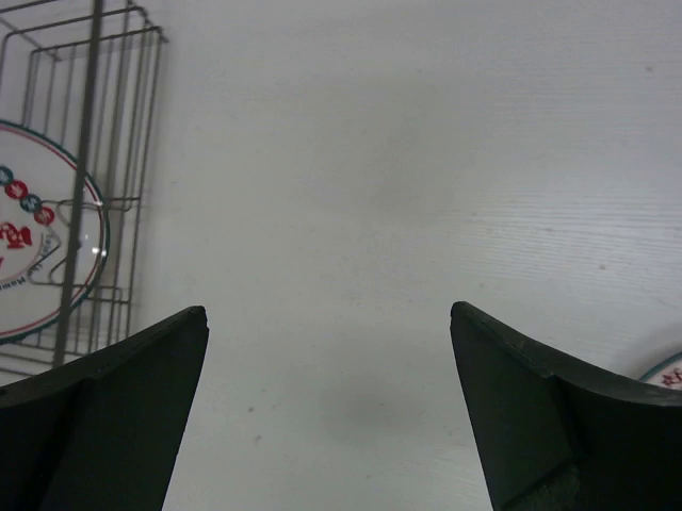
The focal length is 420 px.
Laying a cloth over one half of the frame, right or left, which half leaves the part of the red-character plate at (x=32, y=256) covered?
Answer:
Left
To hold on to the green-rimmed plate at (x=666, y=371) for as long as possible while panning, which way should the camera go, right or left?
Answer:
Right
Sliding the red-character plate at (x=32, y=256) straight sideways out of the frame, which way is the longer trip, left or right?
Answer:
Right
